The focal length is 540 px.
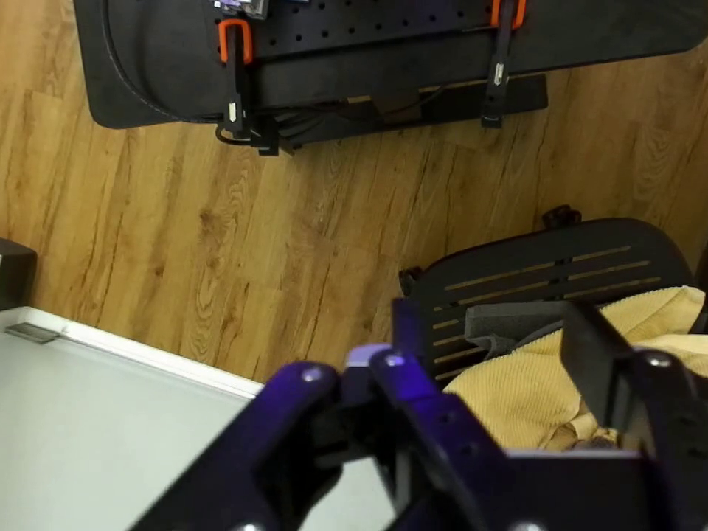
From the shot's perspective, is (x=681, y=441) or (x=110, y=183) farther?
(x=110, y=183)

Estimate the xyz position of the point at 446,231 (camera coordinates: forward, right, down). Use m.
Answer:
(1.301, 0.225, -0.081)

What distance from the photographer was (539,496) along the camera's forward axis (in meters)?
0.078

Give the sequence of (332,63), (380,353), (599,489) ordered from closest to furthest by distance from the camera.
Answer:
(599,489) → (380,353) → (332,63)

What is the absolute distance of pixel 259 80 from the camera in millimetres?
489

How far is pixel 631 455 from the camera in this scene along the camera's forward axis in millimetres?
94

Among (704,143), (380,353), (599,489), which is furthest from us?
(704,143)

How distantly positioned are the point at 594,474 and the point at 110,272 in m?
1.516

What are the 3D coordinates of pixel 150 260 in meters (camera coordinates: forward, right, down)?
(1.430, -0.518, -0.012)

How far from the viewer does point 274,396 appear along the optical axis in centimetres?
11.1

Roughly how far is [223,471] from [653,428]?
7.4 cm

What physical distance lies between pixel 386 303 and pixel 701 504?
50.14 inches

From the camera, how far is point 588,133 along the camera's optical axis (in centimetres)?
122.4

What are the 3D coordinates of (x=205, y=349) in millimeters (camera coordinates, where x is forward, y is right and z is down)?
(1430, -380, 218)

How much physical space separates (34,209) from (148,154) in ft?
1.125

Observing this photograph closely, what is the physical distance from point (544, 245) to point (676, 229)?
1.981ft

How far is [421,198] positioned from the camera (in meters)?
1.304

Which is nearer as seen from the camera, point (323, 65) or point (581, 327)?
point (581, 327)

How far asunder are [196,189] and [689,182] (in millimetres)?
1181

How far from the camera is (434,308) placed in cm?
85.3

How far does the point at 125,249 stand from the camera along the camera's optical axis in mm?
1437

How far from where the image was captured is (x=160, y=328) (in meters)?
1.444

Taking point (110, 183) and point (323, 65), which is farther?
point (110, 183)
